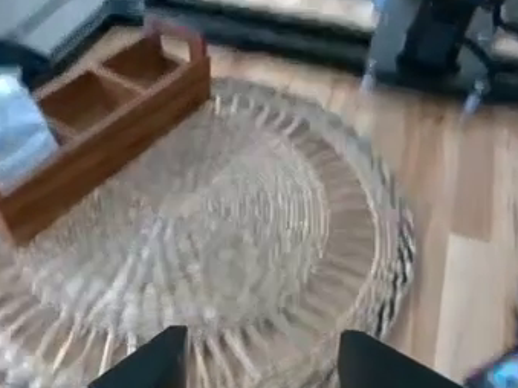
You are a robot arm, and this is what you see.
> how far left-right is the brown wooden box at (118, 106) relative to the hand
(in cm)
10.8 centimeters left
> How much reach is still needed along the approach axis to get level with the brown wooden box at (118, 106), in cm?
35.9 centimeters
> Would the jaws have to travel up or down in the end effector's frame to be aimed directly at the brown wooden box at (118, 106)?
up
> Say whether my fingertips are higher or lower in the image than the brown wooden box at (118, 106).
lower
